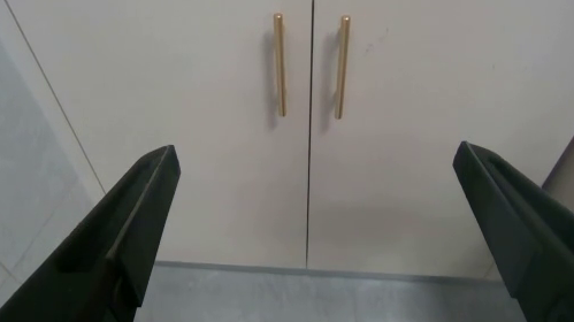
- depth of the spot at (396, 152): 61 cm
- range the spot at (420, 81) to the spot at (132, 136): 45 cm
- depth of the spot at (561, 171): 62 cm
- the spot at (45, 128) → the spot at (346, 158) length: 49 cm
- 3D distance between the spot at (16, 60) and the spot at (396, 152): 57 cm
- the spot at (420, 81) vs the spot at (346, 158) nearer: the spot at (420, 81)
